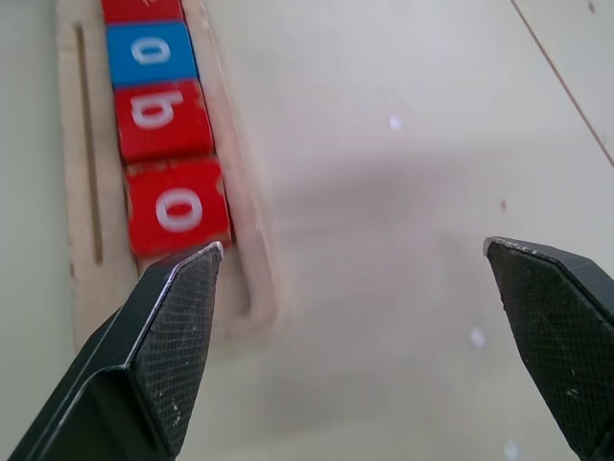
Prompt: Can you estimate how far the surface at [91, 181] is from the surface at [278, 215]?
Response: roughly 6.7 cm

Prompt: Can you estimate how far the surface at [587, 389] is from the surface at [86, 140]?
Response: roughly 15.9 cm

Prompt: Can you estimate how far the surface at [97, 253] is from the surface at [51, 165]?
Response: roughly 4.0 cm

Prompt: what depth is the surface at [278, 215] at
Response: roughly 14.0 cm

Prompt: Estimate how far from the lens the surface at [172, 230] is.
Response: roughly 12.4 cm

